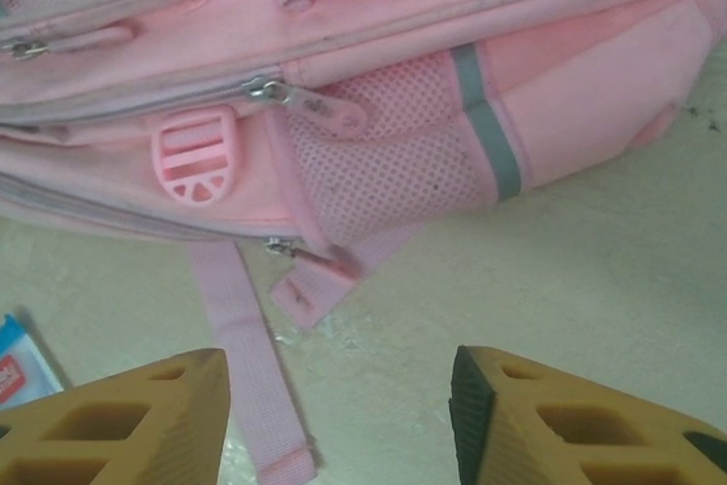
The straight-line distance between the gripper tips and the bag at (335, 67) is 12.0 centimeters.
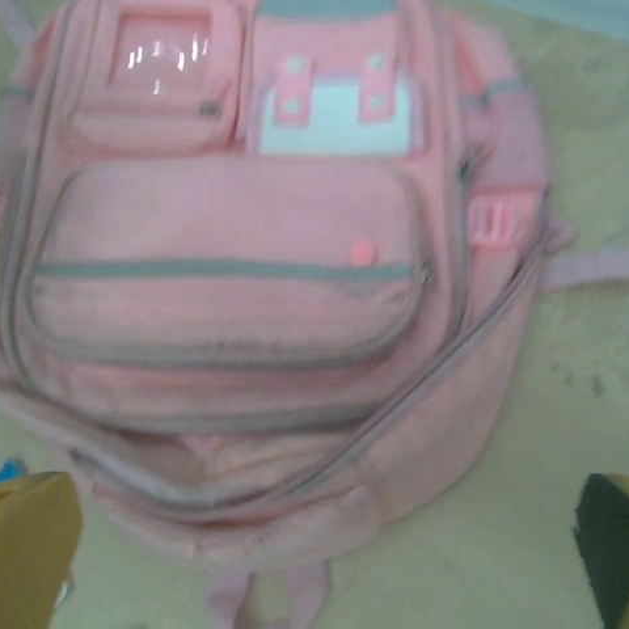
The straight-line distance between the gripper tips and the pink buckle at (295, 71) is 33.7 centimeters.
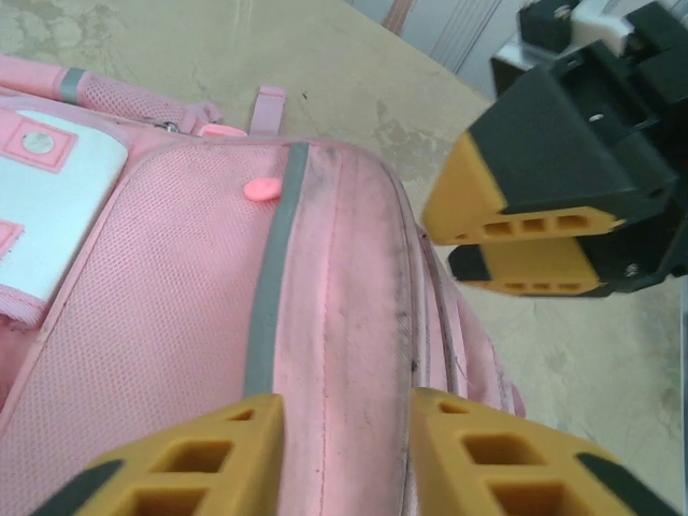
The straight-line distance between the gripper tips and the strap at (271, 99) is 37.6 centimeters.
